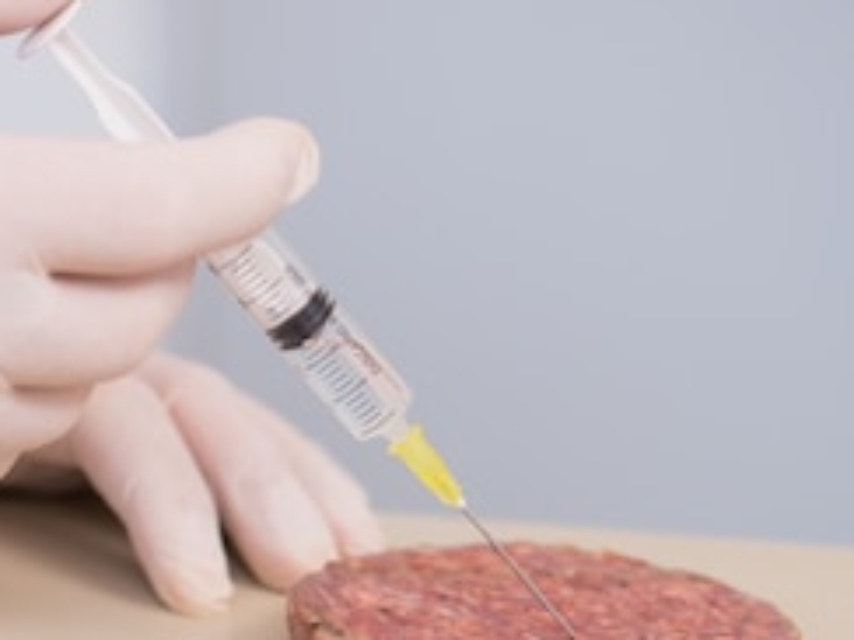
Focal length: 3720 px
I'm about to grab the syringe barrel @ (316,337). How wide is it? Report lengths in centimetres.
1.2 centimetres

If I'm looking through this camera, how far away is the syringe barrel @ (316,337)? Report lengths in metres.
0.633 metres

